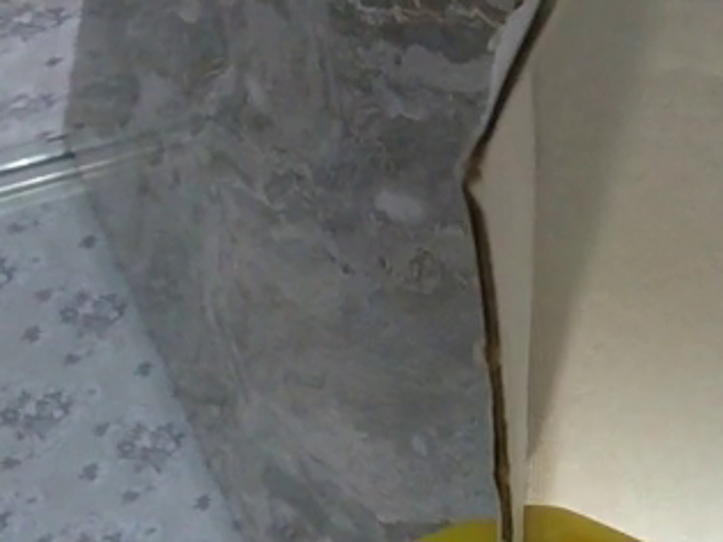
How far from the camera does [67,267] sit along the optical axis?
76.9 centimetres

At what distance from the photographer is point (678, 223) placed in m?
0.136

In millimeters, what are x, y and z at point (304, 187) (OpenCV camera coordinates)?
(-24, -37, 402)

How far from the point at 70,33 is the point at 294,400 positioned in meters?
0.301

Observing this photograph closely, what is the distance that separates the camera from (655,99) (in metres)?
0.132

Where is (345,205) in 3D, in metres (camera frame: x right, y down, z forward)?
(-0.006, -0.027, 0.372)

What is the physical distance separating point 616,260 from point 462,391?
212 mm

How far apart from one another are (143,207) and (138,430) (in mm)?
202

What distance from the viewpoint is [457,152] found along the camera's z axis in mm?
291

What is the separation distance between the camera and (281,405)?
1.729 ft

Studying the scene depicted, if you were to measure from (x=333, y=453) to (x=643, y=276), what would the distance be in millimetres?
364

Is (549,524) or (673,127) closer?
(549,524)

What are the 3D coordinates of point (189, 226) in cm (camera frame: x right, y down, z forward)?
(-10.1, -2.8, 56.0)

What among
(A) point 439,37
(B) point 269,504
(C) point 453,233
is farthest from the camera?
(B) point 269,504

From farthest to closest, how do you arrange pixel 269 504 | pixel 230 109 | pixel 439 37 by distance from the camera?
pixel 269 504
pixel 230 109
pixel 439 37

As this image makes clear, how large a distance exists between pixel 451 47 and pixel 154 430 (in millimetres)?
548

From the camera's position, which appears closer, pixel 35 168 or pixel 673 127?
pixel 673 127

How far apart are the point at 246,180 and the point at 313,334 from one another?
83mm

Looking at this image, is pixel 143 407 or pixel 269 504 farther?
pixel 143 407

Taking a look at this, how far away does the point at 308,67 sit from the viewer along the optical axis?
359 millimetres

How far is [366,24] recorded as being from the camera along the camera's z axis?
31.1 centimetres

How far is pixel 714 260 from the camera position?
13.8 cm

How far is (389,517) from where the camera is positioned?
0.448 m
